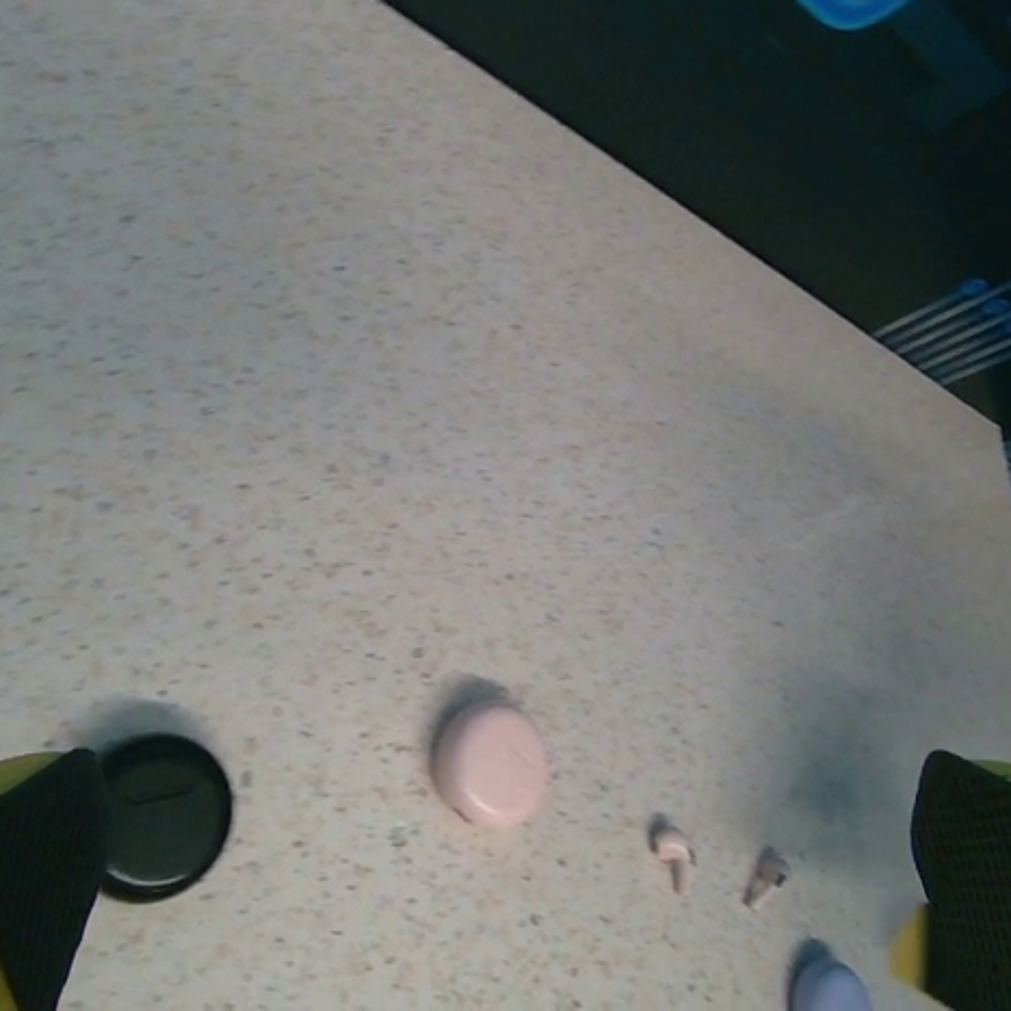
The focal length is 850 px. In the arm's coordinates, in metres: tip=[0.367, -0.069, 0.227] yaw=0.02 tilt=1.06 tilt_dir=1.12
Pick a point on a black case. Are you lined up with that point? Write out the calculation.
Black case: at (161, 812)
Spot straight below the gripper: (57, 835)
Offset right in the image ≈ 0.024 m
Offset up in the image ≈ 0.007 m
Image right, in the arm's axes = (cos(yaw), sin(yaw)) = (cos(0.02), sin(0.02)) = (1.000, 0.020)
Image up, in the arm's axes = (-sin(yaw), cos(yaw)) = (-0.020, 1.000)
Move = offset right × image right + offset up × image up = 0.024 × (1.000, 0.020) + 0.007 × (-0.020, 1.000) = (0.024, 0.007) m
New position = tip + move = (0.367, -0.069) + (0.024, 0.007) = (0.391, -0.062) m
Length of the move = √(0.024² + 0.007²) = 0.025 m
Lined up (within 0.02 m)? 0.025 ≥ 0.02, so no
